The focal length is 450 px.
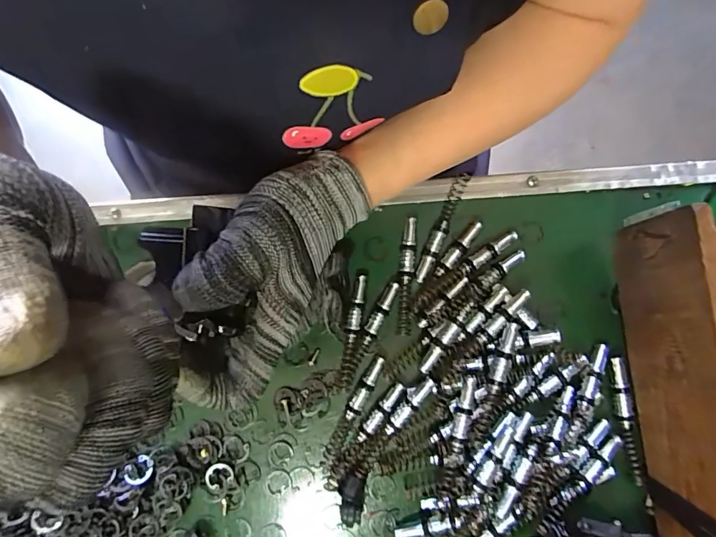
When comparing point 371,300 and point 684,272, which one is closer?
point 684,272

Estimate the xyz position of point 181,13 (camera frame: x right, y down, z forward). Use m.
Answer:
(-0.066, -0.096, 0.173)

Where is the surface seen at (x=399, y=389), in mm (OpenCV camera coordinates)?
(30, 86, 318)

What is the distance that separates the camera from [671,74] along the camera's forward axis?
3.895 feet

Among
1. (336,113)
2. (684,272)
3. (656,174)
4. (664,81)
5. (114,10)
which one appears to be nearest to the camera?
(114,10)

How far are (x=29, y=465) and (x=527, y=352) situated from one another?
29.0 centimetres

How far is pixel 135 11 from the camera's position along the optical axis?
0.173m

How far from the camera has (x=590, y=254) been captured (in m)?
0.332

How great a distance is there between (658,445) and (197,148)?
330 mm

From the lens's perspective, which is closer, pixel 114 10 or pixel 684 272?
pixel 114 10

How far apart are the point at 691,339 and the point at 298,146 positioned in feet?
0.777

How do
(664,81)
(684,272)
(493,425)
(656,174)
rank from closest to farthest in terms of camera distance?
1. (684,272)
2. (493,425)
3. (656,174)
4. (664,81)

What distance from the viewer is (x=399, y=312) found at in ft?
1.091

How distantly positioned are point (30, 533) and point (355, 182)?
12.70 inches

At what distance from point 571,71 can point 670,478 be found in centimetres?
25.4

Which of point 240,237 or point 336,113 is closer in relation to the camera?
point 240,237

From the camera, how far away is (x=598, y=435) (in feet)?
1.002

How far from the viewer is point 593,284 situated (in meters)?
0.328

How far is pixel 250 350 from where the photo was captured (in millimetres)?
228

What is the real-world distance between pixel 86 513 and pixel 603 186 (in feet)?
1.424

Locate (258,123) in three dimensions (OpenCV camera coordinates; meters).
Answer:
(-0.049, -0.071, 0.225)

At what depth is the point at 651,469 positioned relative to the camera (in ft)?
0.954

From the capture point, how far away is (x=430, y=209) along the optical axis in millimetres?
344
